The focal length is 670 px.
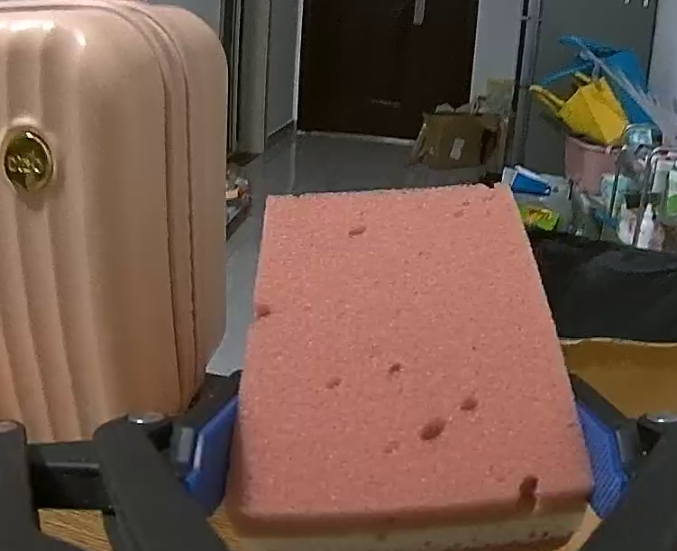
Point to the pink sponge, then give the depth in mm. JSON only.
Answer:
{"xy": [404, 358], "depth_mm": 139}

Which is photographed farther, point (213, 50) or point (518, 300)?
point (213, 50)

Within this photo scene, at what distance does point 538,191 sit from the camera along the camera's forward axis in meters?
2.597

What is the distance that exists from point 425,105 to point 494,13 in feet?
2.607

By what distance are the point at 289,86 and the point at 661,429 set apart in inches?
179.06

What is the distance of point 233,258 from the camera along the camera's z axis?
2560mm

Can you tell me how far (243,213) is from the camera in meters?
2.962

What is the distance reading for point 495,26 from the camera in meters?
4.195

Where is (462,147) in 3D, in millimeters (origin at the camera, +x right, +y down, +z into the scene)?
(733, -763, 3938)

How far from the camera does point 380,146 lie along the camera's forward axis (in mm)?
4426

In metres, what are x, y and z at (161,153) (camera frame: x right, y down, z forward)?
(-0.079, -0.053, 0.291)

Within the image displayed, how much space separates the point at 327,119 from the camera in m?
4.649

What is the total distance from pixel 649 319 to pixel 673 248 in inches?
36.47

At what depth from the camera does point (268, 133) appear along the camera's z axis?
4195 mm

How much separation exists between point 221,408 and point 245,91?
3.722 metres

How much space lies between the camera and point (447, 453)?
12.2cm

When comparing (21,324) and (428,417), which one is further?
(21,324)

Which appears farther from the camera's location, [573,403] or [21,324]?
[21,324]
